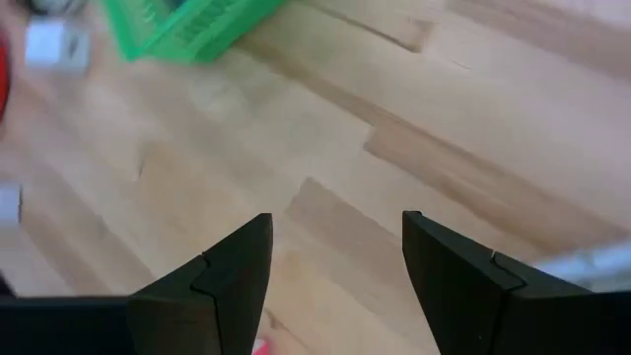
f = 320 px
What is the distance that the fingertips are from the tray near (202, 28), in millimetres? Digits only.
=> 138
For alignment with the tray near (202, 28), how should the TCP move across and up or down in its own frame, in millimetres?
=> 72 left; 69 up
